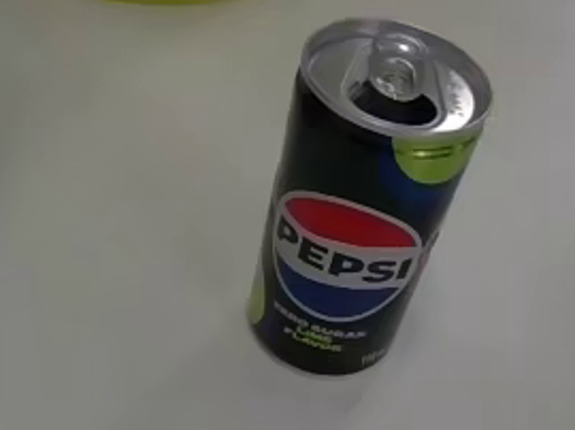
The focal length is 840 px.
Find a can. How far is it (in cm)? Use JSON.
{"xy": [367, 196], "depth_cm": 21.9}
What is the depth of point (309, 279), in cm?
24.7
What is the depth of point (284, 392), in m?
0.272
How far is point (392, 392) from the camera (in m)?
0.280
